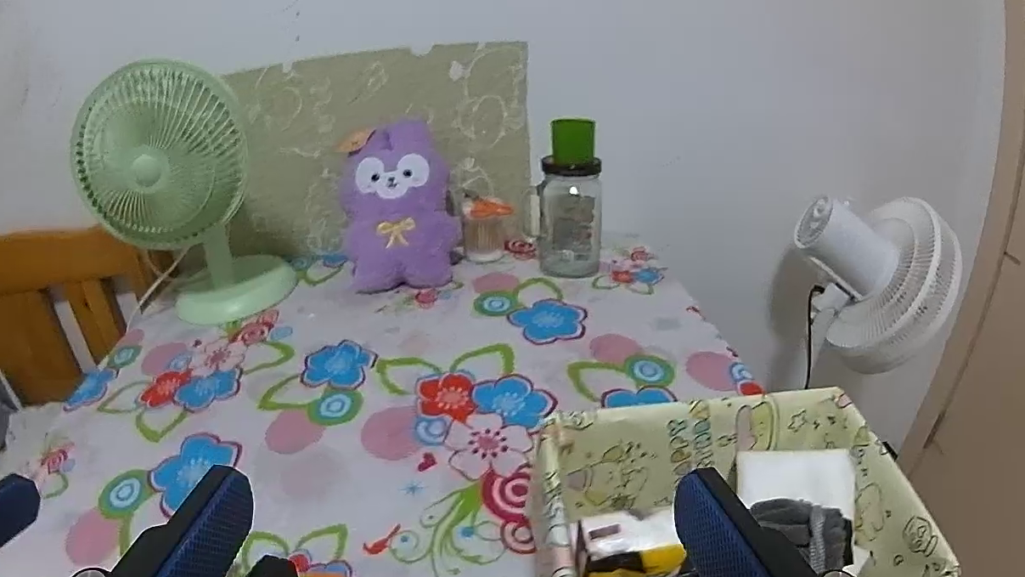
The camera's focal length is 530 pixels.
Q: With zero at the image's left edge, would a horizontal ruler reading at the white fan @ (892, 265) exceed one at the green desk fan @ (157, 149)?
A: Yes
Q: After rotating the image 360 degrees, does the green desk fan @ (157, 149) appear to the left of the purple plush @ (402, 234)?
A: Yes
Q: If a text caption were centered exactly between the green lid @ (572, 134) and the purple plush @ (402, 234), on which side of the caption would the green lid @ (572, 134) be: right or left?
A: Right
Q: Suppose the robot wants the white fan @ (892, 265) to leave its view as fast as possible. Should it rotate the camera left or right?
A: Left
